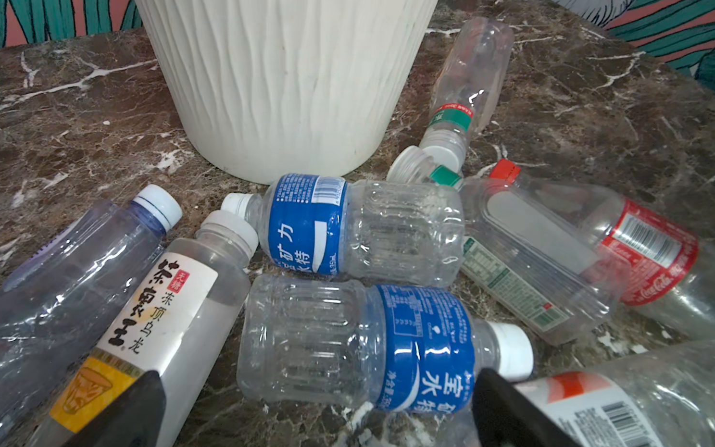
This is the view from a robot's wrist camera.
nearest pick (the bluish bottle at (28, 322), the spot at pixel (120, 281)) ... The bluish bottle at (28, 322).
greater camera distance (the spot at pixel (288, 192), the blue-labelled bottle at (362, 347)) ... The spot at pixel (288, 192).
viewer distance to the spot at pixel (308, 431) ... 19.4 cm.
the cream ribbed bin at (288, 48) distance from lens ... 17.9 cm.
the spot at pixel (169, 326) depth ... 15.4 cm.
measured depth of the spot at pixel (520, 405) ... 8.6 cm.
